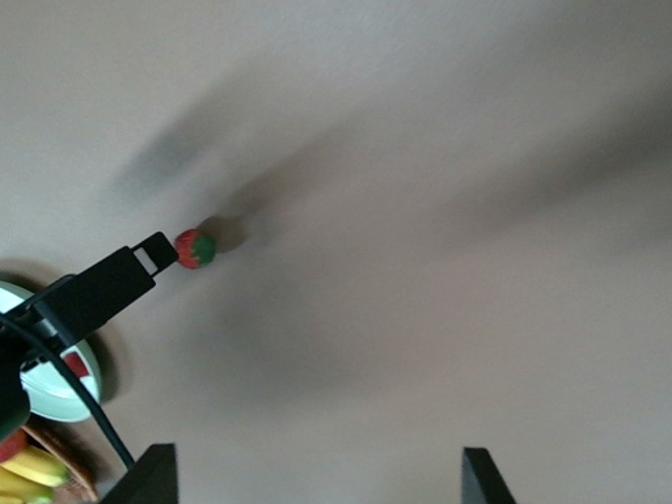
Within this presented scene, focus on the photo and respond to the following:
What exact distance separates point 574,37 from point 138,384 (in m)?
0.523

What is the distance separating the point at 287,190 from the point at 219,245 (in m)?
0.087

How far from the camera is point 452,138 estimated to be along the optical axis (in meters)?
0.315

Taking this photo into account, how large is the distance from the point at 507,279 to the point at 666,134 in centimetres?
12.9

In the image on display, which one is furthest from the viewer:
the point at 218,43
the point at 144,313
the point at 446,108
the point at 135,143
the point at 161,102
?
the point at 144,313

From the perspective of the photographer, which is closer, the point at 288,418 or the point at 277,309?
the point at 277,309

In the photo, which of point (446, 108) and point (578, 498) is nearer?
point (446, 108)

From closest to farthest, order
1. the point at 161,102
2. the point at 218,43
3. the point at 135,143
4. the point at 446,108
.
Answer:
the point at 446,108 < the point at 218,43 < the point at 161,102 < the point at 135,143

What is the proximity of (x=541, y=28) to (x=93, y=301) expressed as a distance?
29.1 centimetres

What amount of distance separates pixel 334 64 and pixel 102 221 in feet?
0.855

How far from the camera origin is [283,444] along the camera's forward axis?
530 millimetres

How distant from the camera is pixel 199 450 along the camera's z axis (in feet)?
1.933

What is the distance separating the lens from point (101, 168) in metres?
0.423

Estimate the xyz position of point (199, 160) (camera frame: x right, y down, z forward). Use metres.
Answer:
(-0.102, -0.068, 0.387)

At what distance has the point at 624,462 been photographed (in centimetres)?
39.2

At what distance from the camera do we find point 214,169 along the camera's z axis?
0.387m

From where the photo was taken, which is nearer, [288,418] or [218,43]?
[218,43]

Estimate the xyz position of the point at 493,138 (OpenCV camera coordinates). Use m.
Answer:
(0.095, -0.069, 0.307)

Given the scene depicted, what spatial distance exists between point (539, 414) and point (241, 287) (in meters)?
0.267

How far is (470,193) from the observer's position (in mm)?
328

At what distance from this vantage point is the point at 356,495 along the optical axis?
533 mm

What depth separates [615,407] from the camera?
36.9cm

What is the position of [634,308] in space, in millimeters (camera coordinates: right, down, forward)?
(199, 37, 327)
